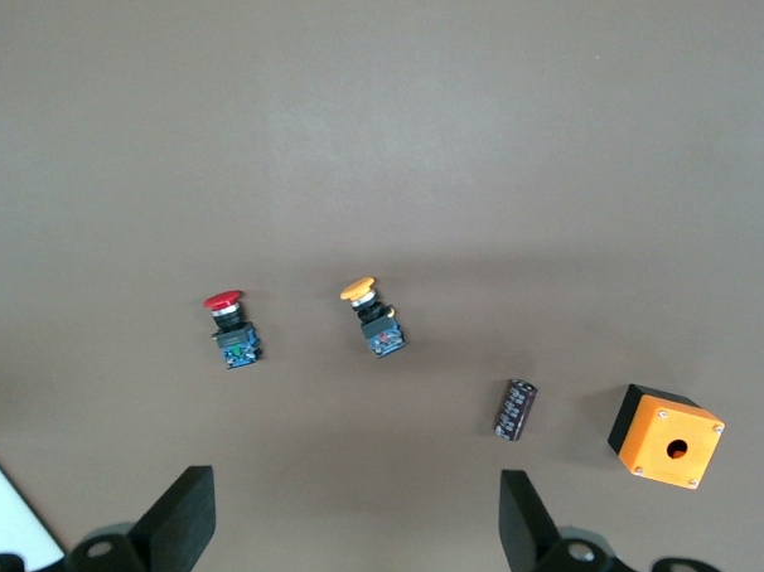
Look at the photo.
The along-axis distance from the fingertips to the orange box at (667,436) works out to 308 mm.
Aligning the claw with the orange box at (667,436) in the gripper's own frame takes 288 mm right and 110 mm down.
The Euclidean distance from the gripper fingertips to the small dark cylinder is 390 mm.
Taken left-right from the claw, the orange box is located 288 mm right.
